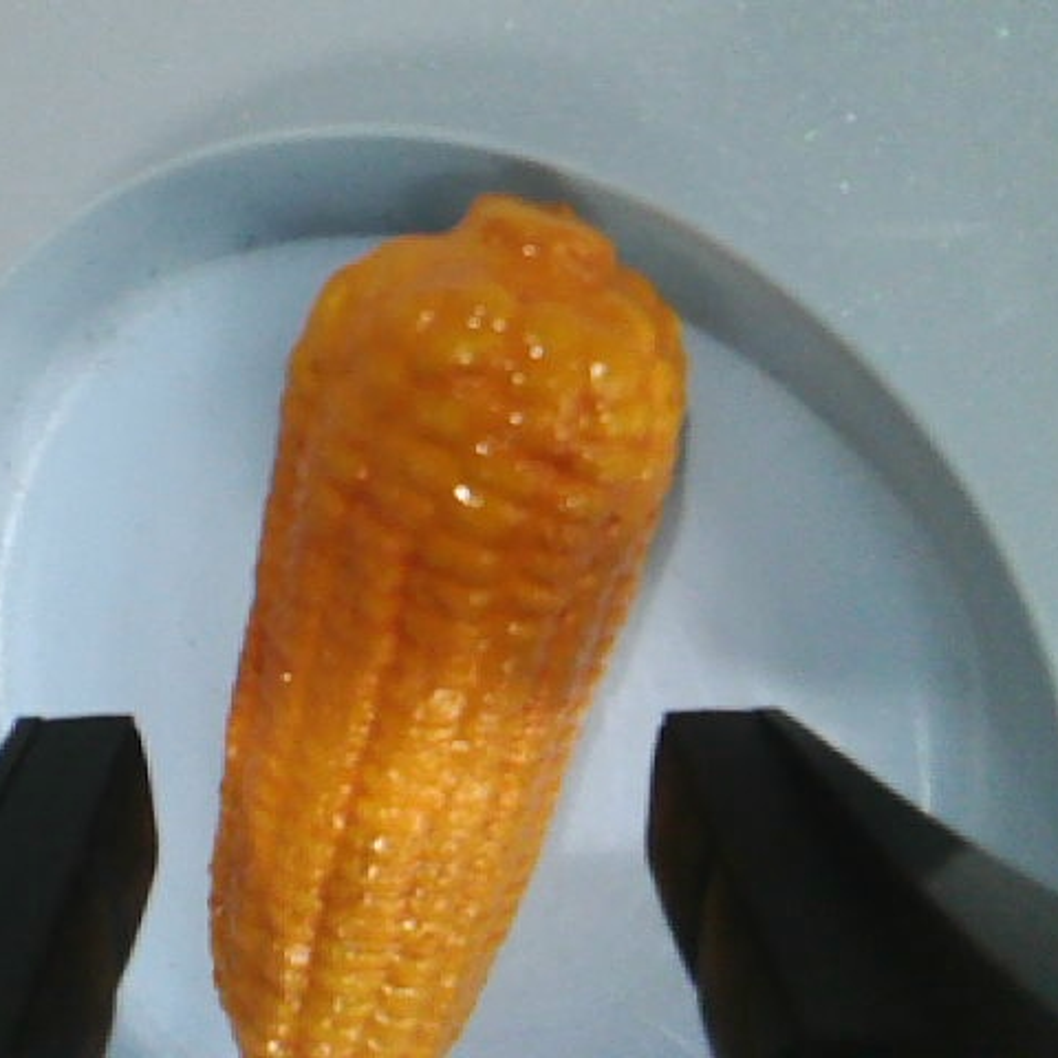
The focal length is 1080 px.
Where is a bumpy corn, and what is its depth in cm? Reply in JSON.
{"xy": [486, 395], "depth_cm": 10.7}
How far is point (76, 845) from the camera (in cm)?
9.0
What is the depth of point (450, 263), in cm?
11.5
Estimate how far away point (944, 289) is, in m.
0.13
